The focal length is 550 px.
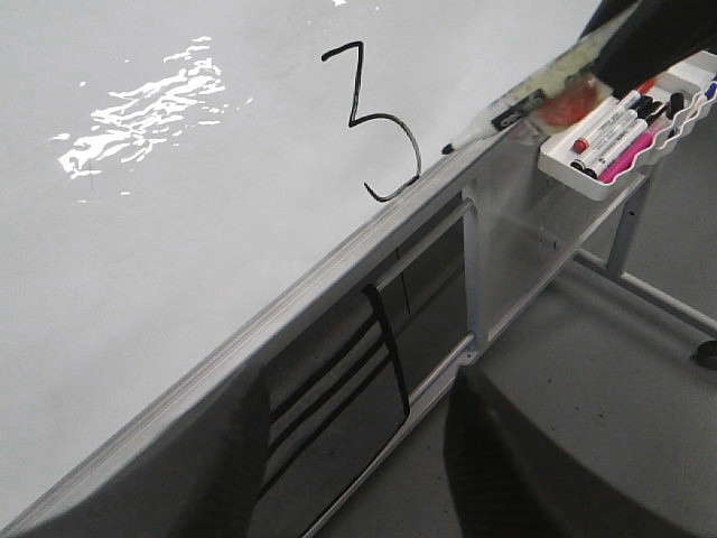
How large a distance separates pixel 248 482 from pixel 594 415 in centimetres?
118.1

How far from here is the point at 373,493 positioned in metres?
1.07

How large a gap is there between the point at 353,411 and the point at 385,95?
0.33 m

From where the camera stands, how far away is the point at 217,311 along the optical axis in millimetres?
340

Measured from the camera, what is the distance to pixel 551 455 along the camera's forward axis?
0.08m

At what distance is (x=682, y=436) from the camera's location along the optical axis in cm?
106.8

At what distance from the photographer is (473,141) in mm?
280

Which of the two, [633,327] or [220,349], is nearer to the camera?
[220,349]

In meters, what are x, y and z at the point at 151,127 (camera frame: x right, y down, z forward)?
(-0.116, -0.067, 0.312)

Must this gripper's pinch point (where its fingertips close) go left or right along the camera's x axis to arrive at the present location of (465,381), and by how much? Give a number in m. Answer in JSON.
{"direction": "right", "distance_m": 0.020}

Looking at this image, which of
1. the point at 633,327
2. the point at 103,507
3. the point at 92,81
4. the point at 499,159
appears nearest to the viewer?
the point at 103,507

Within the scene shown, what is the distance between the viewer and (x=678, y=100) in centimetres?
61.9

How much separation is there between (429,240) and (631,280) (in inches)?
33.33

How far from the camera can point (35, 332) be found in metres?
0.29

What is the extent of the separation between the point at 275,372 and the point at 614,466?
2.899 feet

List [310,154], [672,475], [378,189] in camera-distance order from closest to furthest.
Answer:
[310,154], [378,189], [672,475]

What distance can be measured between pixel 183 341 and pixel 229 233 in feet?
0.23

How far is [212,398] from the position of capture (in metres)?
0.35

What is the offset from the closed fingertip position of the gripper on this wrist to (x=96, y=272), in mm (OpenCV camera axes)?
(-142, -19, 187)

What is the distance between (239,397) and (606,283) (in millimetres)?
1353

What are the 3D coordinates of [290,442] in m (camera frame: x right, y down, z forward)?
(-0.062, 0.176, 0.501)

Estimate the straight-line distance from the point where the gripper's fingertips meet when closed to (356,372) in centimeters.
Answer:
41.8

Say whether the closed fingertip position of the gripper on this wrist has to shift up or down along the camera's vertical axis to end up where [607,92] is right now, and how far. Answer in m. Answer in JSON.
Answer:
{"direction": "up", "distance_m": 0.101}

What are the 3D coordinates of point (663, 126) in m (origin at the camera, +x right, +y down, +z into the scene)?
(0.331, -0.131, 0.606)

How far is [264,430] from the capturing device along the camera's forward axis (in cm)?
11.1

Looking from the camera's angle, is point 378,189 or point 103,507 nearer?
point 103,507

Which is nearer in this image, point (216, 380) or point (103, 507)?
point (103, 507)
